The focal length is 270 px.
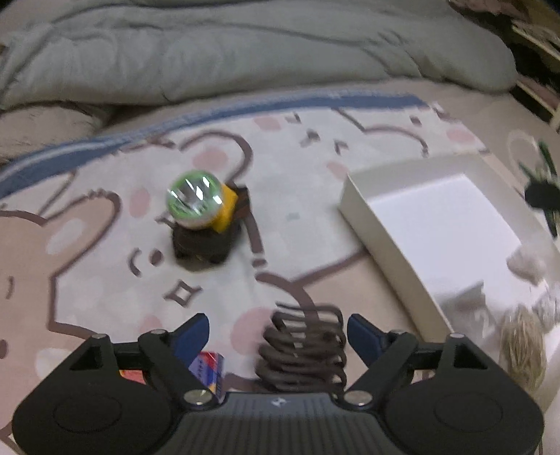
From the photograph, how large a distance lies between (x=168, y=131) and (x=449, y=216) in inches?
16.52

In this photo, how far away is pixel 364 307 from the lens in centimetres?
23.2

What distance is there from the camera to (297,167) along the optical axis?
0.339m

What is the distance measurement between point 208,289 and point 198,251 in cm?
3.7

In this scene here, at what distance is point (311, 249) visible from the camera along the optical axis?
0.270 meters

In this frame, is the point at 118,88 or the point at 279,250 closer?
the point at 279,250

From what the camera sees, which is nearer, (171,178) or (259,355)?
(259,355)

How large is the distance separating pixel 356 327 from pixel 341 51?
642 mm

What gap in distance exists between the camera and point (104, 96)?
1.276 feet

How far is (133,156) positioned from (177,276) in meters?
0.206

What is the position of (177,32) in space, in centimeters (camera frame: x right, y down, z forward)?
(-22.3, -44.3, 45.6)

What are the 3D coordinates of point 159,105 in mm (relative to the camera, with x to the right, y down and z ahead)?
(-249, -262, 490)

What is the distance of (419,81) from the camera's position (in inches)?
25.91

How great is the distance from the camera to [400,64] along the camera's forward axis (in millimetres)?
600

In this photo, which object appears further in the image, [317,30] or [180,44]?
[317,30]

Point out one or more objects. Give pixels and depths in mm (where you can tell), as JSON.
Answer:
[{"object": "yellow headlamp", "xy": [201, 204], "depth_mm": 222}, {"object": "white shallow box", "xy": [457, 241], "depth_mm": 286}, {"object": "brown coiled cord", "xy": [304, 348]}]

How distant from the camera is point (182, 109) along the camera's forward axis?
479 millimetres

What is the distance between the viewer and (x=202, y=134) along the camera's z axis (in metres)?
0.362
